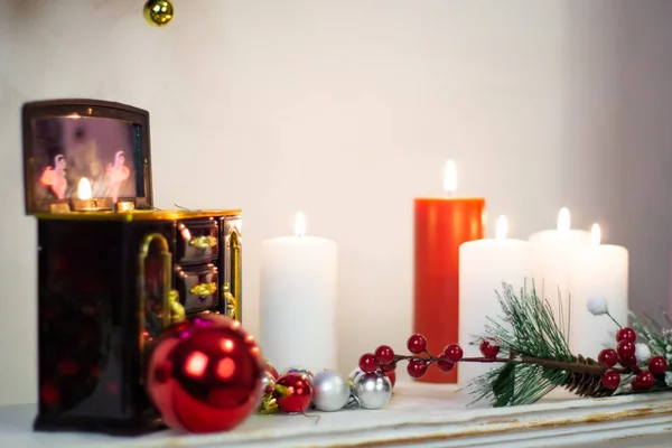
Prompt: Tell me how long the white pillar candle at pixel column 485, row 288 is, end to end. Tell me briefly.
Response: Roughly 145 mm.

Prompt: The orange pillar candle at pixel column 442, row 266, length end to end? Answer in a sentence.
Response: I'd guess 194 mm.

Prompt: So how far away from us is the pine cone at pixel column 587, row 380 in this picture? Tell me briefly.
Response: Maybe 1174 mm.

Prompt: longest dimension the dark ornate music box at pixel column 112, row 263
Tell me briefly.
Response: Approximately 238 mm.

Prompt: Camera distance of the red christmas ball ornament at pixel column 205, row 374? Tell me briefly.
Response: About 1007 mm from the camera.

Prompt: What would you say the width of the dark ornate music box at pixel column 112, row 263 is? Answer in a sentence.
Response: My estimate is 146 mm.

